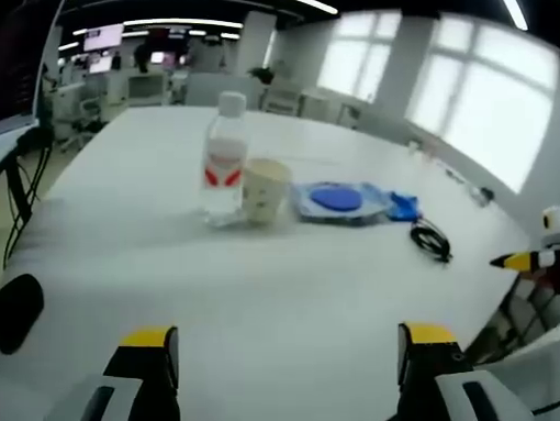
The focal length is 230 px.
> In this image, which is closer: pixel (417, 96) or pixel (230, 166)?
pixel (230, 166)
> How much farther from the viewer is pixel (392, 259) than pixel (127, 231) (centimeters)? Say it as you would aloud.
eight centimetres
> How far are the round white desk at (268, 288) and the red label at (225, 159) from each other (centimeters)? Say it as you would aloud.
sixteen centimetres
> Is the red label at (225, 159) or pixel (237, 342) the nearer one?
pixel (237, 342)
